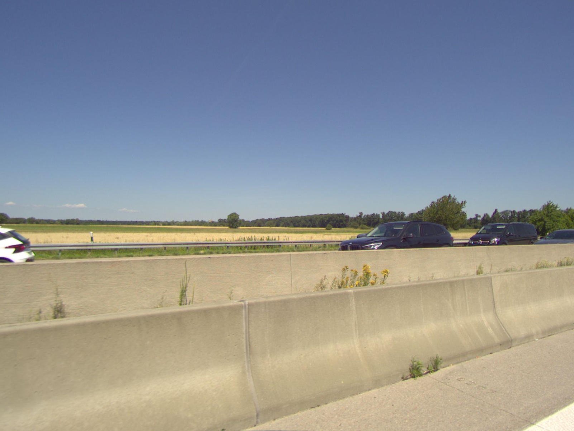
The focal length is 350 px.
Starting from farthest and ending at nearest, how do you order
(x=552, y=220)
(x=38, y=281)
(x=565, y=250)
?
(x=552, y=220), (x=565, y=250), (x=38, y=281)

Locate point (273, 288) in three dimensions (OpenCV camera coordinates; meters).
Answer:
(-0.22, 1.08, 5.45)

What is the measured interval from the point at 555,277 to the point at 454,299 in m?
2.64

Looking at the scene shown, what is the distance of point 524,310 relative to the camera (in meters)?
4.98

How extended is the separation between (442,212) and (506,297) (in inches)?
2652

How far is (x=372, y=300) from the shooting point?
3.53m

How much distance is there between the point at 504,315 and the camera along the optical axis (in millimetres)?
4619

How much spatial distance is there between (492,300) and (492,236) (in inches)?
796

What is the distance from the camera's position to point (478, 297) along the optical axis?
177 inches

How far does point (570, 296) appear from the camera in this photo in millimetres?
5800

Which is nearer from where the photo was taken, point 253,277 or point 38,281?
point 38,281

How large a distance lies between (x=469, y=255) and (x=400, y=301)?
5.40 m

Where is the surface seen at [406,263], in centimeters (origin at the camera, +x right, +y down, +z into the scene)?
(236, 92, 705)

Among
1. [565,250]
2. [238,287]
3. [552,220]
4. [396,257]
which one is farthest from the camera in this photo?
[552,220]

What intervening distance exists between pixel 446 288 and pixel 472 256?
4.79 m

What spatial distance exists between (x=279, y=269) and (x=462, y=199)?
70298mm

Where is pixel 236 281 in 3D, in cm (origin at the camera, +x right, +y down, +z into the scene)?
(-74, 92, 509)

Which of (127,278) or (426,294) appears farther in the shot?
(127,278)

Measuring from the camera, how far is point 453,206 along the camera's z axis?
216ft

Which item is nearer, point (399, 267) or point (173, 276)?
point (173, 276)

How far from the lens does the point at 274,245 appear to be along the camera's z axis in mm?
24717

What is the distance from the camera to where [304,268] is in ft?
18.9

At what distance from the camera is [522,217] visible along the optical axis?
56.1m
